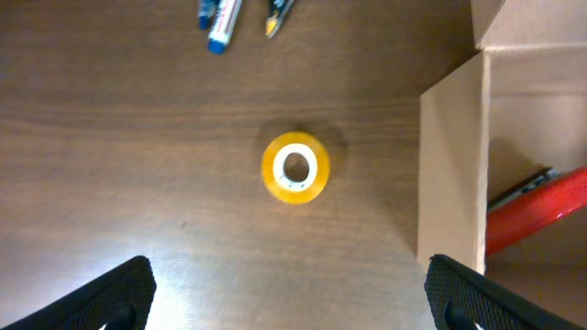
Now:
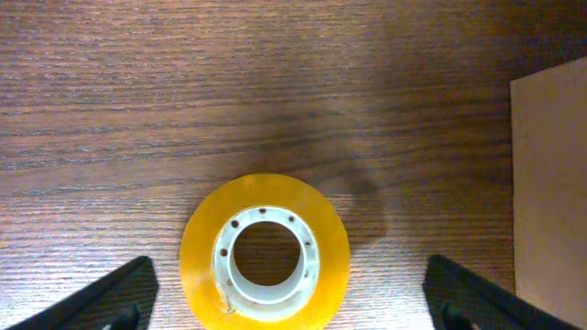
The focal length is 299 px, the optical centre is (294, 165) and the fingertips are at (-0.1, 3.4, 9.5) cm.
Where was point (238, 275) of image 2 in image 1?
[283, 173]
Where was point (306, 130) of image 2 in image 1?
[317, 116]
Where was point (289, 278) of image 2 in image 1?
[304, 178]
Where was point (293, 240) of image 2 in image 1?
[308, 164]
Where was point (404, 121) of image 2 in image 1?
[365, 113]
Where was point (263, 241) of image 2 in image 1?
[295, 165]
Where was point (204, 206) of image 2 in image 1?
[271, 145]
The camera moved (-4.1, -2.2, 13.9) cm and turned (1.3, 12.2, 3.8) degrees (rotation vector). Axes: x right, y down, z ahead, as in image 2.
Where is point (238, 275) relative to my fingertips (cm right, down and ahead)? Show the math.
Match in image 1: (283, 173)
Lens distortion: small
Without the rotation = (283, 173) rotated by (-1.3, -12.2, -3.8) degrees = (219, 183)
Shift in y = 183 − 275 = -92 px
Pixels from centre = 183 − 165 = 18 px
Depth = (focal length × move down − pixels from centre × move ahead) / shift = (299 × (-2.2) − 18 × 13.9) / (-92) = (-657.8 − 250.2) / (-92) = -908 / (-92) = 9.9 cm
Right of the camera = (x − centre x) × depth / focal length = (238 − 294) × 9.9 / 299 = -1.9 cm
Down from the camera = (y − centre y) × depth / focal length = (275 − 165) × 9.9 / 299 = 3.6 cm
Offset = (right, down, depth) − fingertips = (-1.9, 3.6, 9.9) − (-0.1, 3.4, 9.5) = (-1.8, 0.2, 0.4) cm
Between the fingers? yes
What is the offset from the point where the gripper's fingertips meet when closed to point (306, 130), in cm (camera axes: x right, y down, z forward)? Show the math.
Match in image 1: (317, 116)
Lens distortion: small
Without the rotation = (317, 116) rotated by (-1.3, -12.2, -3.8) degrees = (250, 123)
Shift in x = 250 − 306 = -56 px
Pixels from centre = 250 − 294 = -44 px
Depth = (focal length × move right − pixels from centre × move ahead) / shift = (299 × (-4.1) − (-44) × 13.9) / (-56) = (-1225.9 − (-611.6)) / (-56) = -614.3 / (-56) = 11.0 cm
Right of the camera = (x − centre x) × depth / focal length = (306 − 294) × 11.0 / 299 = 0.4 cm
Down from the camera = (y − centre y) × depth / focal length = (130 − 165) × 11.0 / 299 = -1.3 cm
Offset = (right, down, depth) − fingertips = (0.4, -1.3, 11.0) − (-0.1, 3.4, 9.5) = (0.5, -4.7, 1.5) cm
Between the fingers? no
